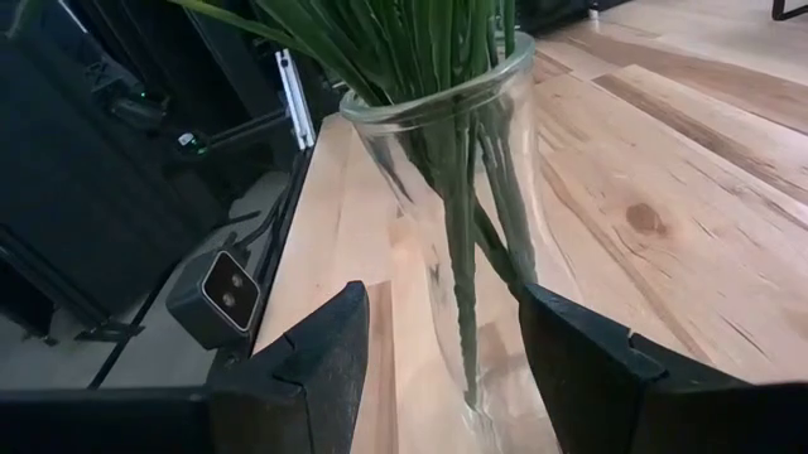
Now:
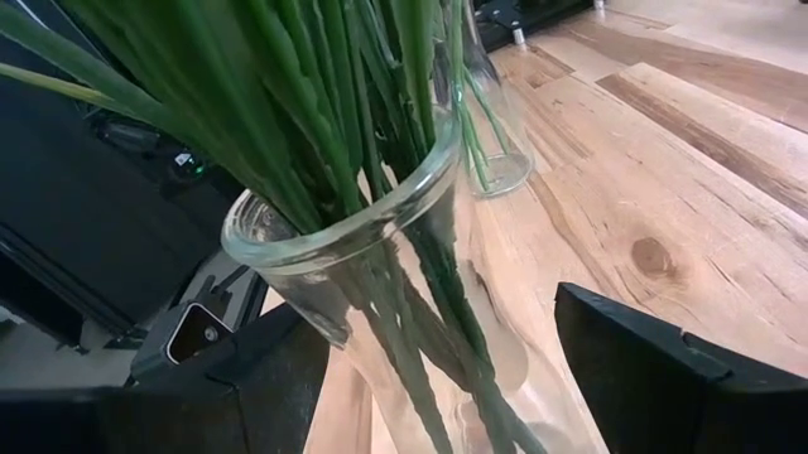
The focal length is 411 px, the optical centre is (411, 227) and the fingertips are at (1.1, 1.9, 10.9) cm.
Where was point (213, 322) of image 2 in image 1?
[238, 270]
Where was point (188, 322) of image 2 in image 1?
[218, 267]
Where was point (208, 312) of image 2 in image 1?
[234, 260]
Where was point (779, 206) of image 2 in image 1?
[752, 178]
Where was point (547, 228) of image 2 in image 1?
[551, 198]
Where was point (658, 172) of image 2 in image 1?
[649, 152]
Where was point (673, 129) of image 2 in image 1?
[662, 118]
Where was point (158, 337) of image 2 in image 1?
[192, 275]
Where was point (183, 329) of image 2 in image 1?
[214, 272]
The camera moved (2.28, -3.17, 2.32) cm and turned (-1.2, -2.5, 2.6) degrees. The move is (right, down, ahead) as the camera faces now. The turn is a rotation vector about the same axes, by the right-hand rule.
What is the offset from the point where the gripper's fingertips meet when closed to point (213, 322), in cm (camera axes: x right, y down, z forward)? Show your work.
In image 1: (238, 270)
Lens distortion: small
With the camera's turn undone = (238, 270) rotated by (1.2, 2.5, -2.6) degrees = (261, 268)
Shift in y = 268 - 322 = -54 px
Pixels from centre = 268 - 227 = 41 px
Depth = (focal length * move down - pixels from centre * move ahead) / shift = (411 * (-3.17) - 41 * 2.32) / (-54) = (-1302.87 - 95.12) / (-54) = -1397.99 / (-54) = 25.9 cm
Right of the camera = (x - centre x) * depth / focal length = (213 - 411) * 25.9 / 411 = -12.5 cm
Down from the camera = (y - centre y) * depth / focal length = (322 - 227) * 25.9 / 411 = 6.0 cm
Offset = (right, down, depth) - fingertips = (-12.5, 6.0, 25.9) - (1.1, 1.9, 10.9) = (-13.6, 4.1, 15.0) cm
Between the fingers? no
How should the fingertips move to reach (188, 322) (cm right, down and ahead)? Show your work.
In image 1: (218, 267)
Lens distortion: small
With the camera's turn undone = (218, 267) rotated by (1.2, 2.5, -2.6) degrees = (242, 266)
Shift in y = 266 - 322 = -56 px
Pixels from centre = 266 - 227 = 39 px
Depth = (focal length * move down - pixels from centre * move ahead) / shift = (411 * (-3.17) - 39 * 2.32) / (-56) = (-1302.87 - 90.48) / (-56) = -1393.35 / (-56) = 24.9 cm
Right of the camera ~ -13.7 cm
Down from the camera ~ 5.8 cm
Offset = (right, down, depth) - fingertips = (-13.7, 5.8, 24.9) - (1.1, 1.9, 10.9) = (-14.8, 3.9, 14.0) cm
Between the fingers? no
